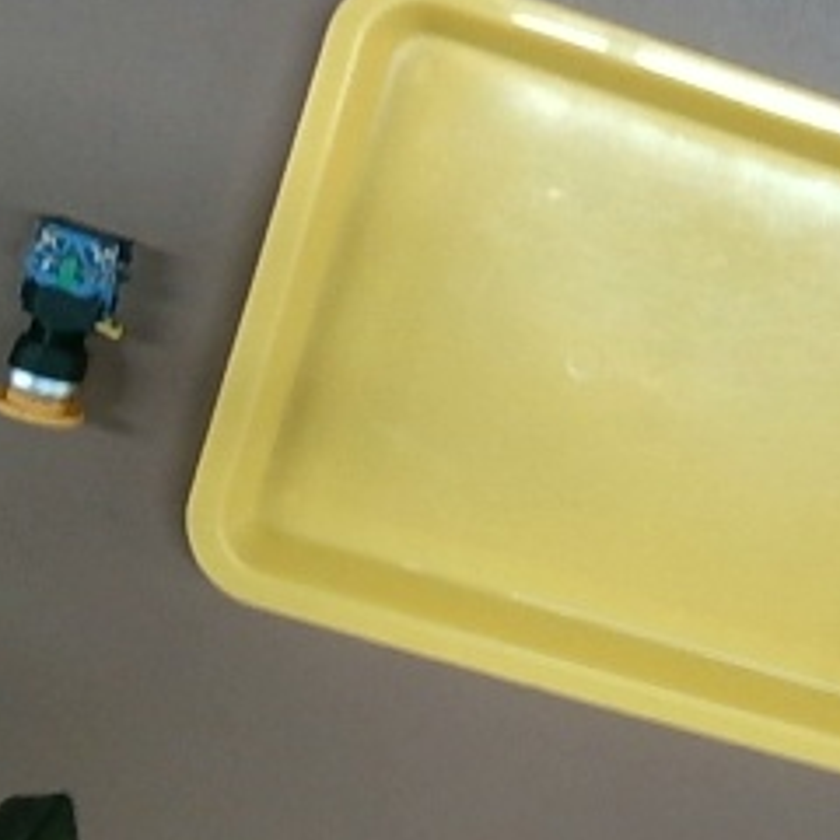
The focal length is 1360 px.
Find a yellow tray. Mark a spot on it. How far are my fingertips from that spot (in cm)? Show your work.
Where the fingertips would meet: at (478, 810), depth ≈ 16.4 cm
Yellow tray: at (652, 362), depth ≈ 57.0 cm
Forward = object depth - fingertip depth = 57.0 - 16.4 = 40.6 cm
Right of the fingertips ≈ 4.6 cm
Down from the fingertips ≈ -4.1 cm
Straight-line distance = √(forward² + right² + down²) = √(40.6² + 4.6² + (-4.1)²) = 41.1 cm
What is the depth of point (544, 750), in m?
0.592
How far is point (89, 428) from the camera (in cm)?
56.3
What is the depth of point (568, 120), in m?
0.553
